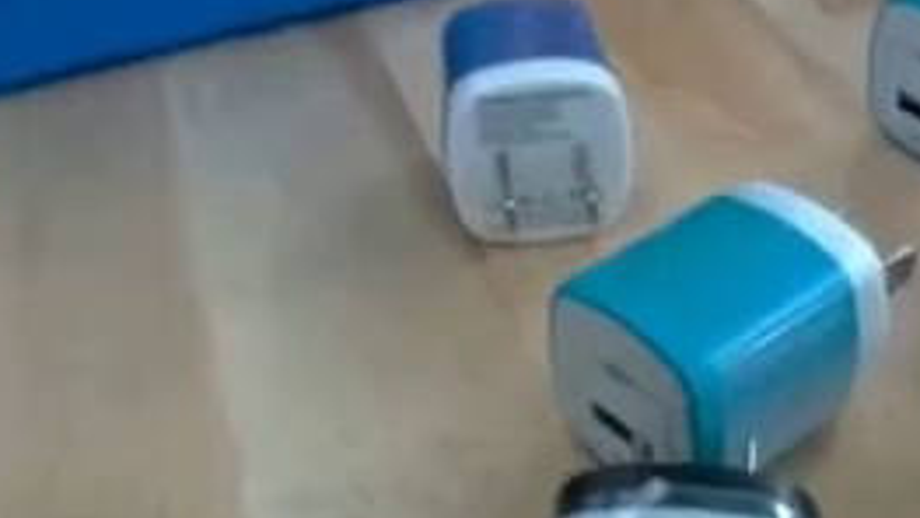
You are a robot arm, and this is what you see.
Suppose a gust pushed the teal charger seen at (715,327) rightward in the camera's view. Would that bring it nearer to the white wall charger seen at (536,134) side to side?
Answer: no
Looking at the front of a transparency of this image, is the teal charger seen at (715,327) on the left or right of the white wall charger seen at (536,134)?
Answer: right
